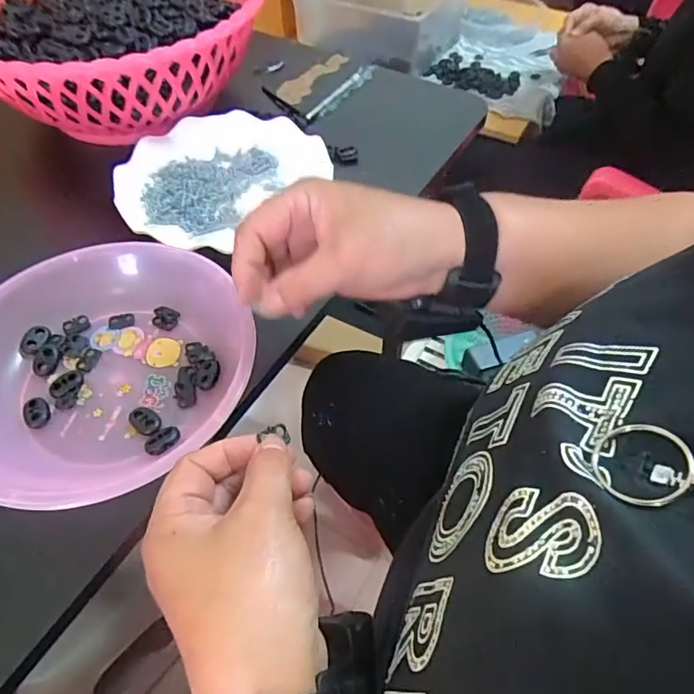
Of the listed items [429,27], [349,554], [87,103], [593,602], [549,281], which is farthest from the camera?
[429,27]

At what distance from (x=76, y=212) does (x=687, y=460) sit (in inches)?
29.16

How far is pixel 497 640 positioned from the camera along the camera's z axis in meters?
0.151

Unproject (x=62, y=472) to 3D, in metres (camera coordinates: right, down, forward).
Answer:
(-0.168, 0.074, 0.302)

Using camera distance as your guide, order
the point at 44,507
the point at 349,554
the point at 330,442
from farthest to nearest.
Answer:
the point at 349,554 > the point at 330,442 > the point at 44,507

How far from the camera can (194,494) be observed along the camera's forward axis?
23.8cm

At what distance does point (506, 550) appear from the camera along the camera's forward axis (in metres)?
0.167

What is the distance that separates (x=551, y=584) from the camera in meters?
0.150

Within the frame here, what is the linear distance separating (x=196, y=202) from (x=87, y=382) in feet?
0.608

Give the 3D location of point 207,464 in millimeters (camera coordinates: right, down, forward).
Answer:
(-69, 59, 255)

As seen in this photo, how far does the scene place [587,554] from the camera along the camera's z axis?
150 mm

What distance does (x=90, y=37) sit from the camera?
433mm

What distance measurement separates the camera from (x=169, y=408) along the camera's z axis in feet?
1.102

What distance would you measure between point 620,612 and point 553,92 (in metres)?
1.097

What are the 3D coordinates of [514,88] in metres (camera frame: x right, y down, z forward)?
(0.334, -0.516, 1.021)

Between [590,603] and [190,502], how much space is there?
0.545 feet

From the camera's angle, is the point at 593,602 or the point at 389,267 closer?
the point at 593,602

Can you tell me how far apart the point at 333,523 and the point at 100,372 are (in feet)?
2.436

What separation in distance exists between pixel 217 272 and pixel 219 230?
80 millimetres

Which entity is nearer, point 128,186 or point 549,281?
point 549,281

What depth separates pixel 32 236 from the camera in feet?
2.298

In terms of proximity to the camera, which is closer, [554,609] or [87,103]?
[554,609]

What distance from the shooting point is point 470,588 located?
0.558ft
